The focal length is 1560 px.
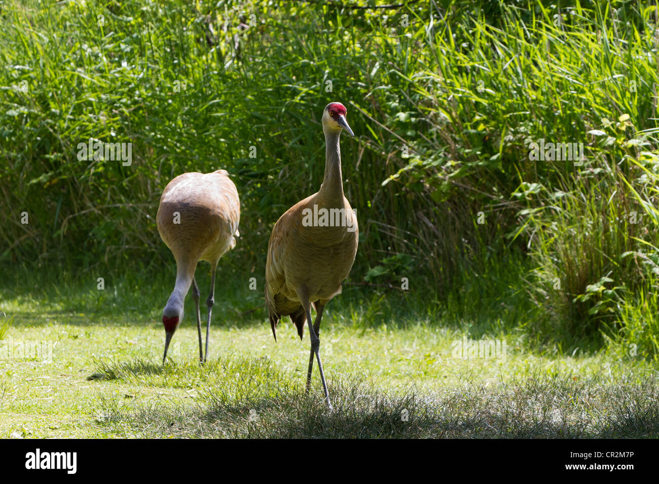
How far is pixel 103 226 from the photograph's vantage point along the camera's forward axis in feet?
63.2

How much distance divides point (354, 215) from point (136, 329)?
5.54m

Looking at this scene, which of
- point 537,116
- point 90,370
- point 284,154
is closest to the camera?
point 90,370

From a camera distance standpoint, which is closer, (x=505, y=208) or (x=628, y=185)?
(x=628, y=185)

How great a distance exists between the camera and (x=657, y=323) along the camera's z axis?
11.6 meters

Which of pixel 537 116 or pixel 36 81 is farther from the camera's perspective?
pixel 36 81

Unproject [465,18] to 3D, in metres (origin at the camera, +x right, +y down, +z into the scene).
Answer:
(1.46, -2.40, 16.72)

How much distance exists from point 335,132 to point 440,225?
20.3 feet

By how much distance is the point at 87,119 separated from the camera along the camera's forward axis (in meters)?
19.1

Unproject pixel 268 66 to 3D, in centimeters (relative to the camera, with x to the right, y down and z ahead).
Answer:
(-71, -203, 1800)

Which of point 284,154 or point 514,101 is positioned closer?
point 514,101

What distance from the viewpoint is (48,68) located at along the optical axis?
1981 centimetres

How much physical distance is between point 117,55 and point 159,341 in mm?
7118

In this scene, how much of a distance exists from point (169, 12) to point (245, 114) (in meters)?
3.48

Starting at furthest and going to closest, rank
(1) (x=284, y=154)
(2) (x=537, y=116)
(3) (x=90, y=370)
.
(1) (x=284, y=154) → (2) (x=537, y=116) → (3) (x=90, y=370)

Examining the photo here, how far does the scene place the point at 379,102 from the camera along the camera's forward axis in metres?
16.7

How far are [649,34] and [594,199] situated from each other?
1719mm

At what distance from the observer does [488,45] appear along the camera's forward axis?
1571cm

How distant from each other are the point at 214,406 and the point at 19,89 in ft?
37.3

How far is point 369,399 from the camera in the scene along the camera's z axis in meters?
9.36

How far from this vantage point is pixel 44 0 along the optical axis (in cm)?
2283

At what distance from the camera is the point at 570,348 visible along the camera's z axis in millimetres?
12766

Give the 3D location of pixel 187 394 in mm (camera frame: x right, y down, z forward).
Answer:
(-958, 1027, 10484)
